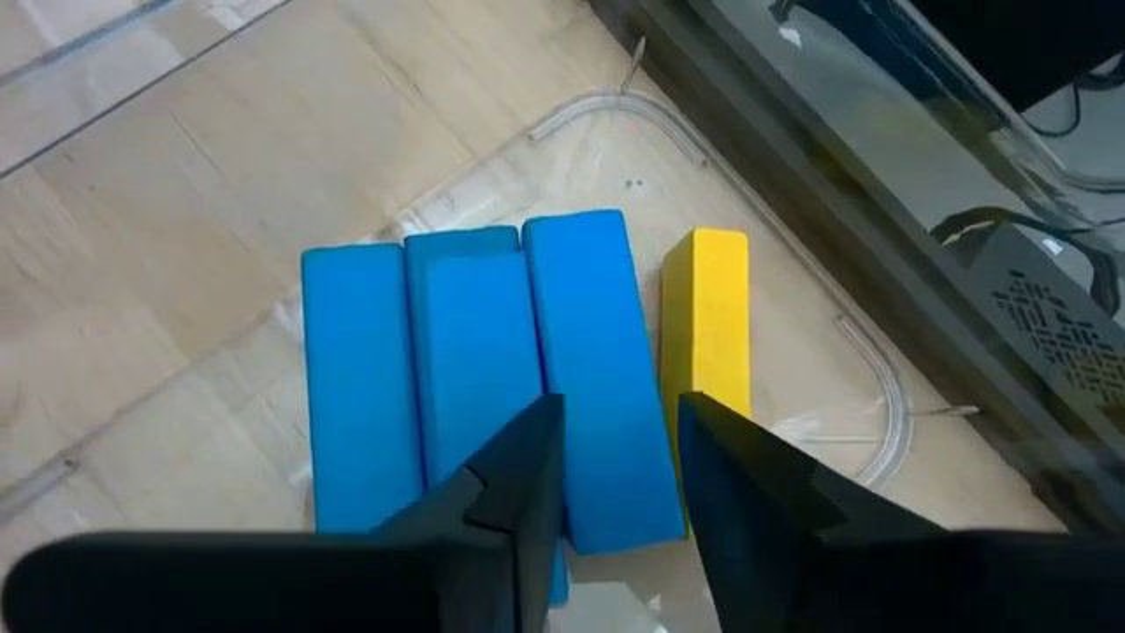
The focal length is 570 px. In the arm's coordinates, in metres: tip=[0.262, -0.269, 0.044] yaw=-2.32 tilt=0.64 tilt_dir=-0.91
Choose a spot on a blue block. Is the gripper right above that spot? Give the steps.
Blue block: pixel (598, 354)
Going straight down, the gripper lands at: (607, 424)
Gap right in the picture ~ -0.002 m
Gap up in the picture ~ 0.016 m
Picture right, in the arm's axes = (cos(yaw), sin(yaw)) = (cos(-2.32), sin(-2.32)) = (-0.681, -0.732)
Picture up, in the arm's axes = (-sin(yaw), cos(yaw)) = (0.732, -0.681)
Move = gap right * picture right + gap up * picture up = -0.002 * (-0.681, -0.732) + 0.016 * (0.732, -0.681) = (0.013, -0.009) m
Target = tip + move = (0.262, -0.269) + (0.013, -0.009) = (0.275, -0.278) m
Distance to move = sqrt(0.013**2 + (-0.009)**2) = 0.016 m
Lined up (within 0.02 m)? 0.016 < 0.02, so yes
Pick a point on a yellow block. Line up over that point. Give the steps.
Yellow block: pixel (704, 334)
Going straight down, the gripper lands at: (607, 424)
Gap right in the picture ~ 0.026 m
Gap up in the picture ~ 0.023 m
Picture right, in the arm's axes = (cos(yaw), sin(yaw)) = (cos(-2.32), sin(-2.32)) = (-0.681, -0.732)
Picture up, in the arm's axes = (-sin(yaw), cos(yaw)) = (0.732, -0.681)
Move = gap right * picture right + gap up * picture up = 0.026 * (-0.681, -0.732) + 0.023 * (0.732, -0.681) = (-0.001, -0.035) m
Target = tip + move = (0.262, -0.269) + (-0.001, -0.035) = (0.261, -0.304) m
Distance to move = sqrt((-0.001)**2 + (-0.035)**2) = 0.035 m
Lined up before the move (within 0.02 m)? 0.035 >= 0.02, so no
